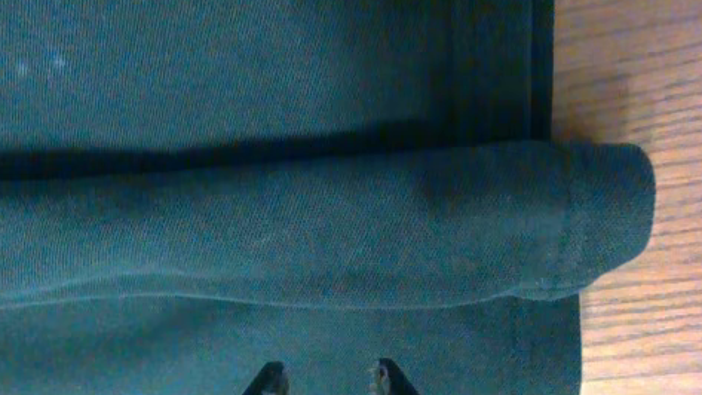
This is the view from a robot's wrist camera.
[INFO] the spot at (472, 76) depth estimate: 12.8 centimeters
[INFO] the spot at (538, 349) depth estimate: 14.9 centimeters
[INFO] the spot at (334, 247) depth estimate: 12.2 centimeters
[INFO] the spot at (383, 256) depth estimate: 12.1 centimeters
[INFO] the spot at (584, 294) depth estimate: 15.4 centimeters
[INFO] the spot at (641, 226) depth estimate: 11.3 centimeters
